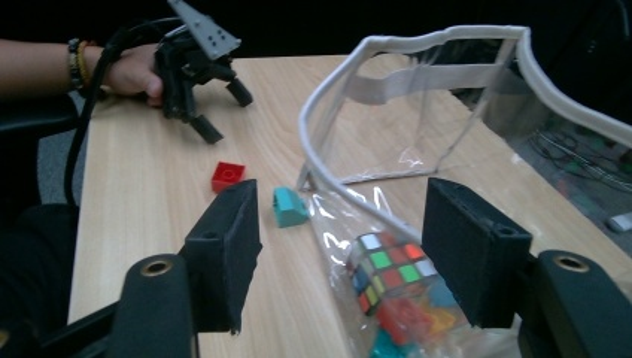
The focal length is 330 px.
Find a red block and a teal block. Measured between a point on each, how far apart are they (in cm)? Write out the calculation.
Red block: pixel (228, 172), depth ≈ 36.8 cm
Teal block: pixel (291, 212), depth ≈ 33.8 cm
Offset across the image ≈ 8.5 cm
Depth offset = 36.8 - 33.8 = 3.0 cm
Total distance = sqrt(offset across the image^2 + depth offset^2) = sqrt(8.5^2 + 3.0^2) = 9.0 cm
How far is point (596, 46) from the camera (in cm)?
129.8
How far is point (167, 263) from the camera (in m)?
0.066
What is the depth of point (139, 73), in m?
0.392
